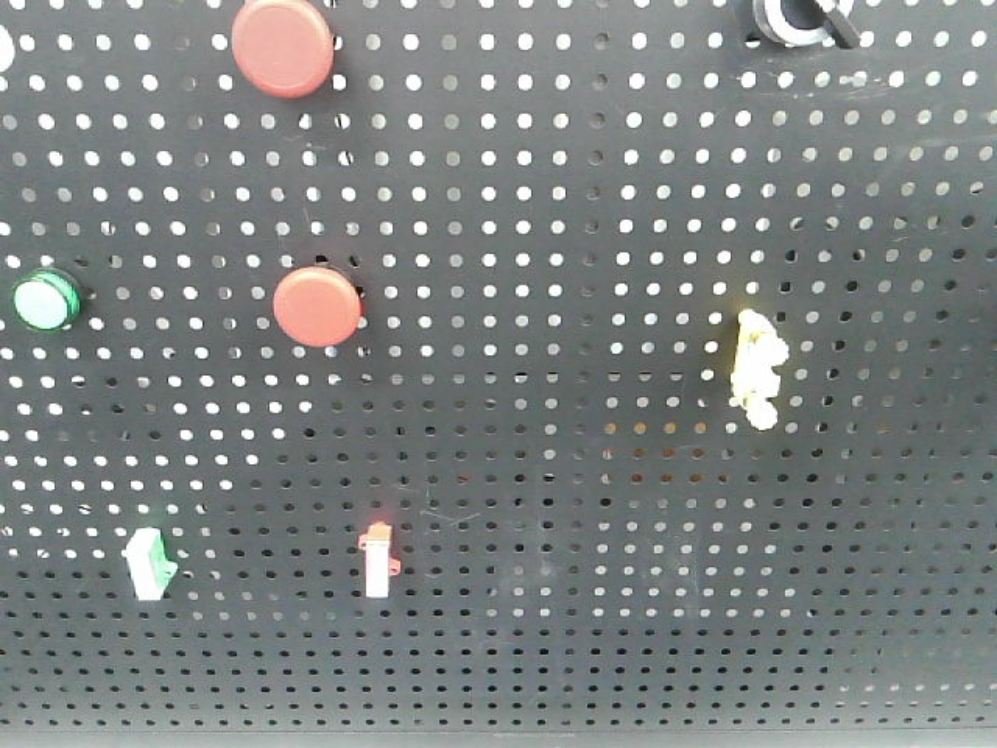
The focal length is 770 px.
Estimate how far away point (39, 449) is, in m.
0.404
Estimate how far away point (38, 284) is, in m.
0.351
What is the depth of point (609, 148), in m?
0.339
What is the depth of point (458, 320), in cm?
37.4
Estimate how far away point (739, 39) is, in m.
0.322
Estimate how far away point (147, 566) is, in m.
0.419
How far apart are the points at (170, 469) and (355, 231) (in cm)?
17.2
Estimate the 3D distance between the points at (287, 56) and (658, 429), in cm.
24.9
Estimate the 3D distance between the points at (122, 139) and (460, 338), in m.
0.175
